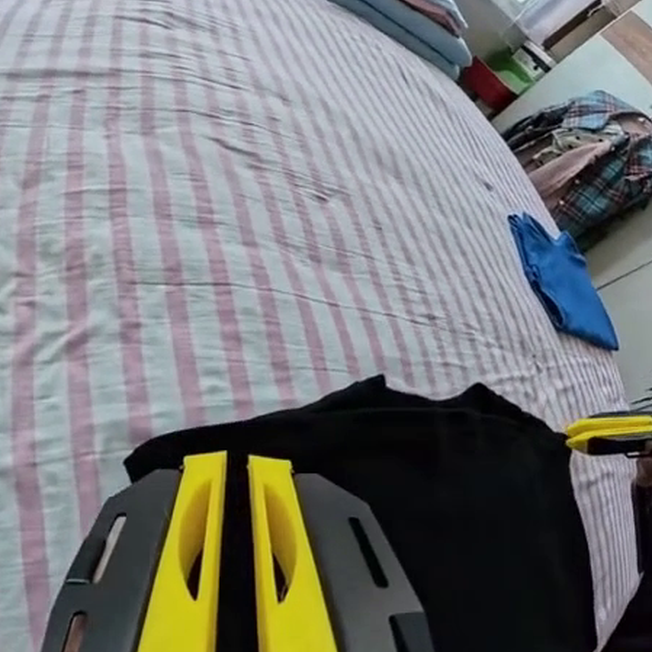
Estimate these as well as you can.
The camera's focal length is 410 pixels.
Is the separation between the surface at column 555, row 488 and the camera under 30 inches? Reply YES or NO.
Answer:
YES
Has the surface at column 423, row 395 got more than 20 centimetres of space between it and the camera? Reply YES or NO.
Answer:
YES
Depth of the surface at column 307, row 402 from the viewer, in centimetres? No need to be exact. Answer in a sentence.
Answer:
The surface at column 307, row 402 has a depth from the camera of 28 centimetres.
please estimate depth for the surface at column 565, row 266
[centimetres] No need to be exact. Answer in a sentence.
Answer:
The surface at column 565, row 266 has a depth from the camera of 79 centimetres.
